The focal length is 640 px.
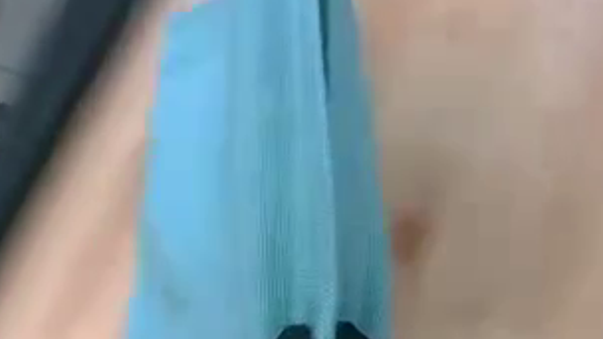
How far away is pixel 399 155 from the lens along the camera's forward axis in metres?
0.306

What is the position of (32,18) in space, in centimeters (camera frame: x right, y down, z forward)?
(-85.3, -47.4, 204.5)

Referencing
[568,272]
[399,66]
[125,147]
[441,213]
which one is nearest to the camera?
[568,272]

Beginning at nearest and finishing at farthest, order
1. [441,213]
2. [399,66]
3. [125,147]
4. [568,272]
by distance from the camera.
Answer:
[568,272], [441,213], [399,66], [125,147]

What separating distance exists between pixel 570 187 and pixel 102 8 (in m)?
0.307

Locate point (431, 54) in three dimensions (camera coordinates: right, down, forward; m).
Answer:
(0.063, -0.056, 0.330)

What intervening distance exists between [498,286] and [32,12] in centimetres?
210.0

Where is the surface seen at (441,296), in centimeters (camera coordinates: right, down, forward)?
(5.7, 5.3, 26.4)

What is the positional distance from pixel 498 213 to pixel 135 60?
24.7 centimetres

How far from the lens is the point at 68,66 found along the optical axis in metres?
0.406

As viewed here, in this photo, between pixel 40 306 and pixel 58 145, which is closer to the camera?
pixel 40 306

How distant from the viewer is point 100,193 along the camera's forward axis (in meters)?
0.362

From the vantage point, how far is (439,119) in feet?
1.013

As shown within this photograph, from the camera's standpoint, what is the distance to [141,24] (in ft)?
1.397

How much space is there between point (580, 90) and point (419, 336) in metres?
0.129

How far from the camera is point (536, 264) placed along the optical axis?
0.258 meters

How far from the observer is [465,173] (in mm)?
290

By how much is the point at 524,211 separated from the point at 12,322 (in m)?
0.268

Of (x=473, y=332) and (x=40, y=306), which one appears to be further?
(x=40, y=306)

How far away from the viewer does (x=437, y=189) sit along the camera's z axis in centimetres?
29.0

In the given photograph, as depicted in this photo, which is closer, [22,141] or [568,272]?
[568,272]

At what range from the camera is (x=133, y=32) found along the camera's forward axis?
0.425m

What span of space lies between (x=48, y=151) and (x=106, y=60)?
0.072 metres
